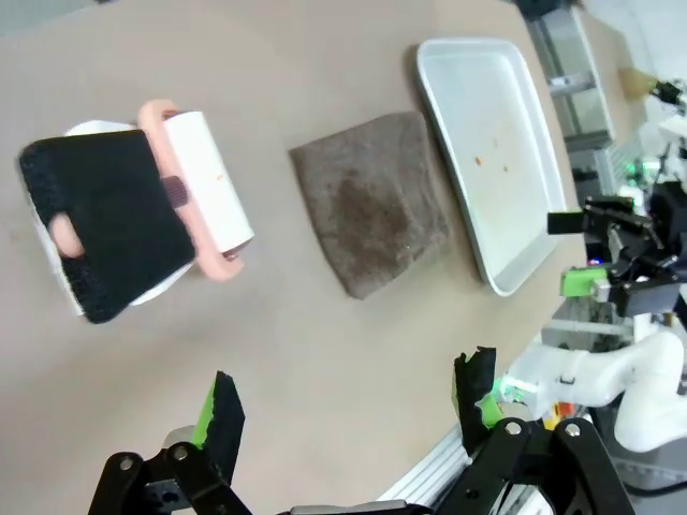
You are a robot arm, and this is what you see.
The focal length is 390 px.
Of the spot at (618, 335) and the spot at (108, 444), the more remote from the camera is the spot at (618, 335).
From the camera's viewpoint, the farther of the spot at (206, 435) and the spot at (93, 363) is the spot at (93, 363).
Relative to the camera, the spot at (130, 465) sits at a depth of 0.088 meters.
Going straight from the spot at (618, 335) to the spot at (260, 53) covers 2.350 meters.
The camera is separated from the spot at (260, 53) by 0.323 meters.
The actual distance between the spot at (286, 380) and the spot at (93, 363) is close to 0.175 meters.
